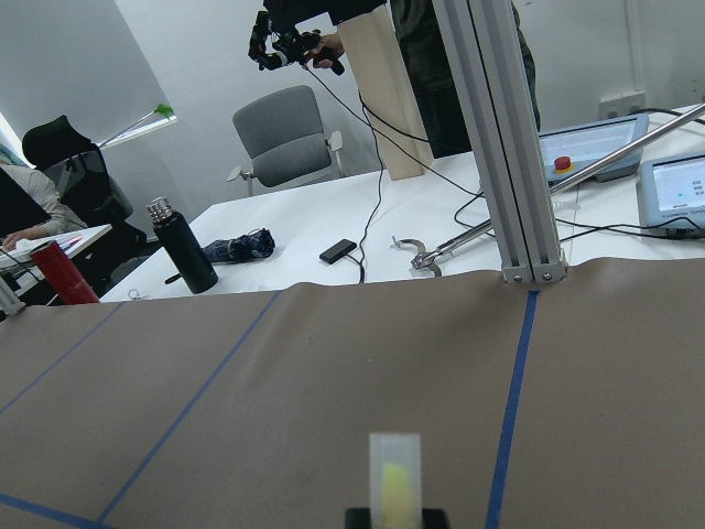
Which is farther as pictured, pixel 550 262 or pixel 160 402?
pixel 160 402

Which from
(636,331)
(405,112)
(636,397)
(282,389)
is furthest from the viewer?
(405,112)

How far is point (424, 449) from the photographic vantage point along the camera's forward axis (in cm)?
46.0

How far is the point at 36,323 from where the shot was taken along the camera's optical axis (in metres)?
1.106

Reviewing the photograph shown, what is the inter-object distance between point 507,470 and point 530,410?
6.3 cm

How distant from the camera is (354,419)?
52.1 centimetres

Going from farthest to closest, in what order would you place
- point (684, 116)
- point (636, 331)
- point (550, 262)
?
point (684, 116) > point (550, 262) > point (636, 331)

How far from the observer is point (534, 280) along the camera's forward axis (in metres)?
0.587

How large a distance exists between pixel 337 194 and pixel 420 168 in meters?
0.245

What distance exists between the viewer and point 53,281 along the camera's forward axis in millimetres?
1178

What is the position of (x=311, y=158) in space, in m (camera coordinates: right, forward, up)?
(-0.210, 2.563, 0.527)

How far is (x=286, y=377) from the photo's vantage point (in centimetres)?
62.2

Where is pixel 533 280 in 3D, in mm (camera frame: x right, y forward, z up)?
(209, 589, -21)

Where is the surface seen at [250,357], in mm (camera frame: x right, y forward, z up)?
(-138, 686, -128)

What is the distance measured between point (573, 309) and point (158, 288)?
3.458ft

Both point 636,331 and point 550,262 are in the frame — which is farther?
point 550,262

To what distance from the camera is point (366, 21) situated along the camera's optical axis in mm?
1130

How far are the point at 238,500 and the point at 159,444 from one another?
16.7cm

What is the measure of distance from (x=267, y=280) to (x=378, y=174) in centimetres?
48.6

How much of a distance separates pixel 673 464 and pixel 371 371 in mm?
296

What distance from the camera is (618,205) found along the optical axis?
846 mm

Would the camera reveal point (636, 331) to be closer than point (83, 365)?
Yes

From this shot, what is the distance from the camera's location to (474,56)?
0.473 metres
